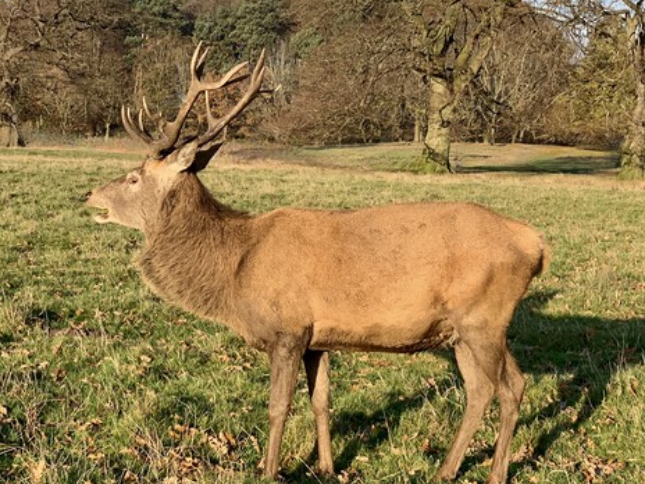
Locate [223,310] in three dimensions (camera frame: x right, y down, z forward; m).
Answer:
(-0.78, 0.55, 5.60)

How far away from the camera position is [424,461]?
5352 millimetres

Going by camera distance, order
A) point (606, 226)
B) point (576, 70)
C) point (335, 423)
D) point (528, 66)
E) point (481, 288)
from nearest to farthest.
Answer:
1. point (481, 288)
2. point (335, 423)
3. point (606, 226)
4. point (576, 70)
5. point (528, 66)

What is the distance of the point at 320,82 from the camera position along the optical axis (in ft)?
185

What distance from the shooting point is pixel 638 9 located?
109 ft

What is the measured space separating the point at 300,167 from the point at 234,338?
89.3 feet

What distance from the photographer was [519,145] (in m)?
65.7

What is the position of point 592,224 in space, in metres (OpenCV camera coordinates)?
(7.28, -0.47, 18.80)

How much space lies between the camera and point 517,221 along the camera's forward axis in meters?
5.48

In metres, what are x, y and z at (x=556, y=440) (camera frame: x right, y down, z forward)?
(1.96, 1.65, 5.80)

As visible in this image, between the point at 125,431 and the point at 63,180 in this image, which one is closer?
the point at 125,431

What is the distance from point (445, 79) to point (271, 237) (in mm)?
28576

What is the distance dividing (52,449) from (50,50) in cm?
4619

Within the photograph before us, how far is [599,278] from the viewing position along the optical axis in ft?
38.0

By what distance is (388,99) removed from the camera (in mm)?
35087

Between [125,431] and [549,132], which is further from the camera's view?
[549,132]

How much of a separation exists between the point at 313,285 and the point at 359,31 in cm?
2896

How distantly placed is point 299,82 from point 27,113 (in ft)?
79.7

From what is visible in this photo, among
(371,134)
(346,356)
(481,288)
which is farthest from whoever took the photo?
(371,134)

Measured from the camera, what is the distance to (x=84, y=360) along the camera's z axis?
23.0ft

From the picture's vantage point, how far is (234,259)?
18.5ft

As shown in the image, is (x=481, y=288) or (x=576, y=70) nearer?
(x=481, y=288)

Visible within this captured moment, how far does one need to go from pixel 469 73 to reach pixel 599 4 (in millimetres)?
6032
